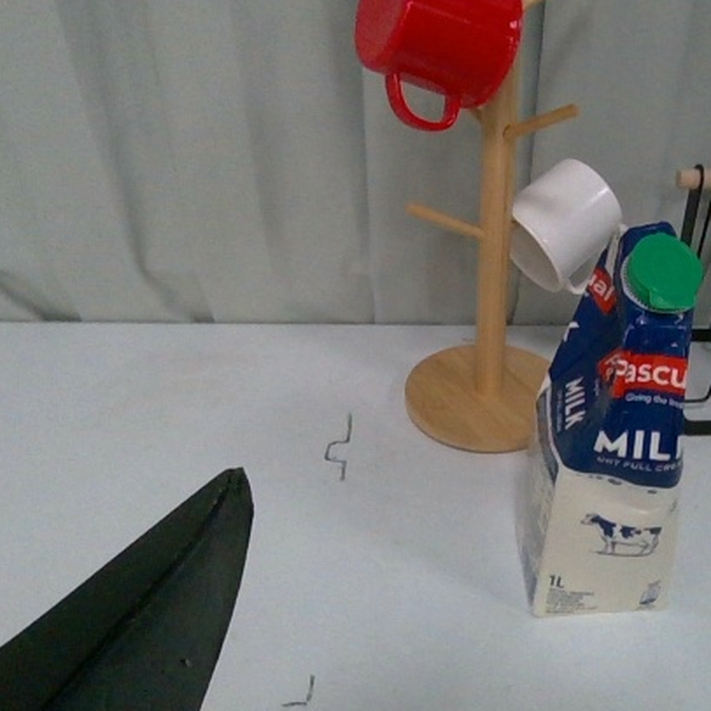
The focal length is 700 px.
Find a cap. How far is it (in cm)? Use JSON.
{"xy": [664, 274], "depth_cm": 28.2}
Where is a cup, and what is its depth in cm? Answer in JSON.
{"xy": [568, 214], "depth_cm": 46.4}
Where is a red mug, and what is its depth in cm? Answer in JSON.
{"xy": [438, 21], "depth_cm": 34.9}
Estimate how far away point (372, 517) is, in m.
0.439
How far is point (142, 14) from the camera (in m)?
0.462
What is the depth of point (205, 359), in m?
0.583
